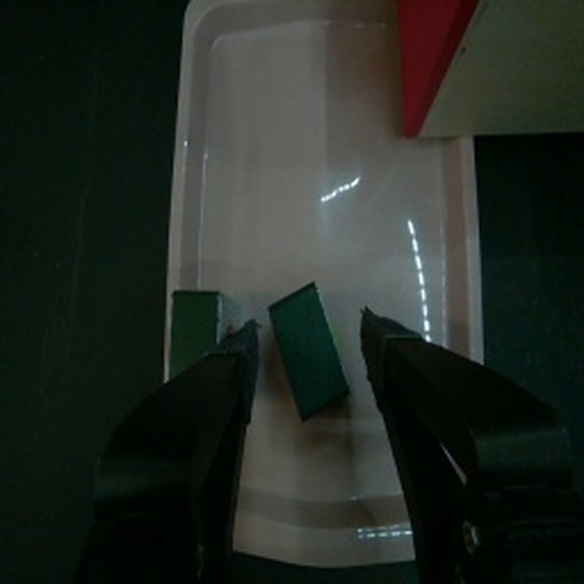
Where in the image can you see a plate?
(297, 206)

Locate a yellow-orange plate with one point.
Not in view

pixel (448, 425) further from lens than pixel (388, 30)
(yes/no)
No

